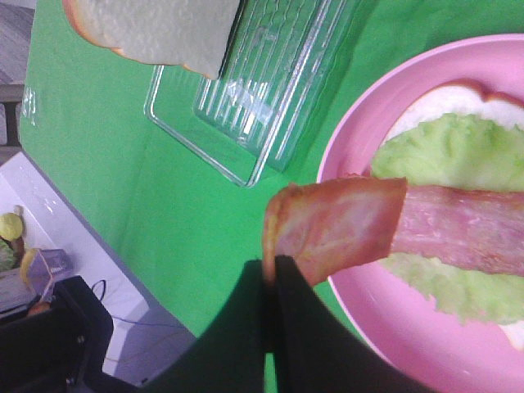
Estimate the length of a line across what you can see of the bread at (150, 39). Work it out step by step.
Physical size: about 11.3 cm
Endpoints: (86, 39), (228, 39)
Apparent size = 228 - 86 = 142 px
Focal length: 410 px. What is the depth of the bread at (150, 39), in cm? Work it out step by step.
Distance = focal length * physical size / apparent size = 410 * 11.3 / 142 = 32.6 cm
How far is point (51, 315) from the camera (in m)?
0.48
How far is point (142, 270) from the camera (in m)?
0.46
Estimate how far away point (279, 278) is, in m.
0.10
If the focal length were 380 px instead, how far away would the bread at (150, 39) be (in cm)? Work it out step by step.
Distance = focal length * physical size / apparent size = 380 * 11.3 / 142 = 30.2 cm
